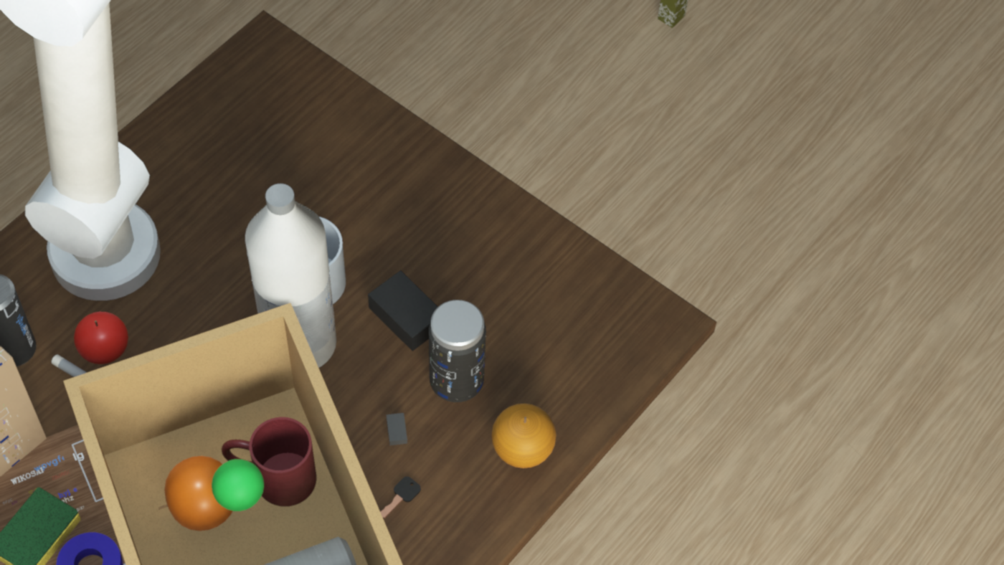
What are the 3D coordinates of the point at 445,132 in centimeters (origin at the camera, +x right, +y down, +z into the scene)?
(-10.3, -27.5, 321.8)

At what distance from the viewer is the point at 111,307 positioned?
2.15m

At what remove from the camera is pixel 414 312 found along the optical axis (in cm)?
211.6

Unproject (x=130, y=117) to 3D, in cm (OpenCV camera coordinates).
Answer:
(-68.1, -30.3, 321.6)

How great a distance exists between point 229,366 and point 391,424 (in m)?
0.21

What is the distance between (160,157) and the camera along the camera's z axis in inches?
89.27

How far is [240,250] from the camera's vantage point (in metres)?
2.20

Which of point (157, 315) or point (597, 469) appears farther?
point (597, 469)

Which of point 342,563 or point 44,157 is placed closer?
point 342,563

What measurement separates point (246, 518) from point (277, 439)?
0.315 feet

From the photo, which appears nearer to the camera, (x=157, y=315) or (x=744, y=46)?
(x=157, y=315)

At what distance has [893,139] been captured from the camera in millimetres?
3239

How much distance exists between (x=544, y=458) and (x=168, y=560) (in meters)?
0.44

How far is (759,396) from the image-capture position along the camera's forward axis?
2.95m

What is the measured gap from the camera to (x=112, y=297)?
2.15 metres

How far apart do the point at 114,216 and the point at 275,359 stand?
0.832ft

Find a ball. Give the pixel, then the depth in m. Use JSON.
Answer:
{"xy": [237, 485], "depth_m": 1.895}

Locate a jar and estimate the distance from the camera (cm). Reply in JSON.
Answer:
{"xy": [457, 350], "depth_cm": 198.8}

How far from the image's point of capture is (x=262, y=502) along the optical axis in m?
2.01
